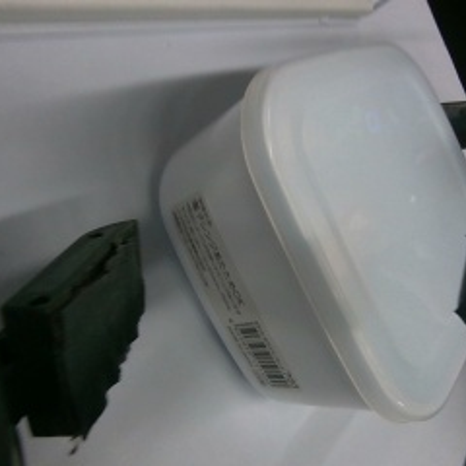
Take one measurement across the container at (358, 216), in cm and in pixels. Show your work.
True size ≈ 10.6 cm
Edges: (258, 75), (422, 420)
Size in pixels = sqrt((422 - 258)^2 + (420 - 75)^2) = 382 px
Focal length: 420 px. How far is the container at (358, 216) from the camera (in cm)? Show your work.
Distance from the camera = focal length * true size / size in pixels = 420 * 10.6 / 382 = 11.7 cm
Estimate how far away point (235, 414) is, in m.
0.152
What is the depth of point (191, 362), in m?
0.145
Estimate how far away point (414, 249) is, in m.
0.138
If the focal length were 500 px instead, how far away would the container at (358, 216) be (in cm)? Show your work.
Distance from the camera = focal length * true size / size in pixels = 500 * 10.6 / 382 = 13.9 cm
